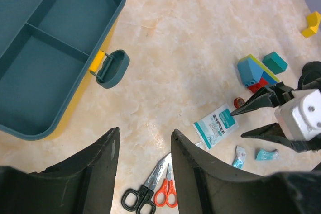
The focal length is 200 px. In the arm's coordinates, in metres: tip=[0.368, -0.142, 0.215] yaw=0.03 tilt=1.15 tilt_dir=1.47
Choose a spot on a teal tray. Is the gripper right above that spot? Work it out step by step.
Teal tray: pixel (16, 76)
Spot straight below the gripper: (110, 148)
Gap right in the image: about -0.120 m
Gap up in the image: about 0.068 m
Image right, in the arm's axes = (cos(yaw), sin(yaw)) = (cos(0.03), sin(0.03)) = (1.000, 0.030)
Image up, in the arm's axes = (-sin(yaw), cos(yaw)) = (-0.030, 1.000)
Move = gap right * image right + gap up * image up = -0.120 * (1.000, 0.030) + 0.068 * (-0.030, 1.000) = (-0.122, 0.064) m
Goal = tip + move = (0.368, -0.142) + (-0.122, 0.064) = (0.246, -0.078) m
Length of the move = sqrt((-0.122)^2 + 0.064^2) = 0.138 m
Lined up (within 0.02 m)? 0.138 >= 0.02, so no
